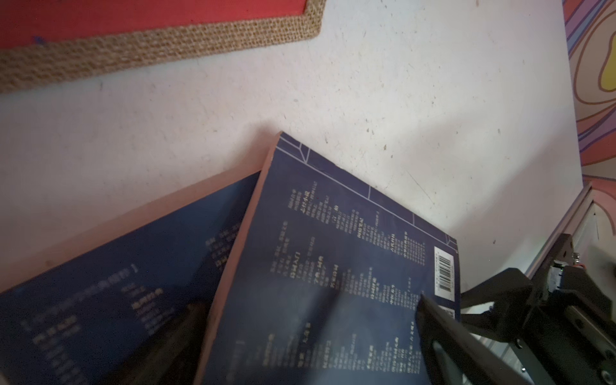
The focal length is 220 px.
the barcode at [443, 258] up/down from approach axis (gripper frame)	44 mm down
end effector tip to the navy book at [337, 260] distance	35 mm
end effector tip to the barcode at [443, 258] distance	144 mm
